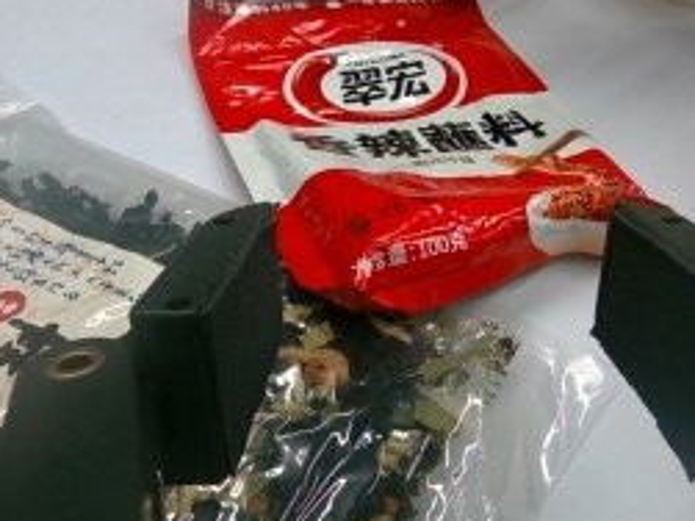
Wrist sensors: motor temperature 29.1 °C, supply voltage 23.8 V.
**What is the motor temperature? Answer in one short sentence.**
The motor temperature is 29.1 °C.

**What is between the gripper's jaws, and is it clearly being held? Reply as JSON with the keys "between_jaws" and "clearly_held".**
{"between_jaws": "red and white packet", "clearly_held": false}

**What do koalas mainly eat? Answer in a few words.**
Mostly eucalyptus leaves

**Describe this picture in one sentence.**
A red and white packet with Chinese writing lies on a pale surface with clear plastic packaging containing dark dried food, with two black gripper jaws in the foreground.

**depth of the red seasoning packet at pixel 427,151**
9.6 in

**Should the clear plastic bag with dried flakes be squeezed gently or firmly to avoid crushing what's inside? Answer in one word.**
Gently

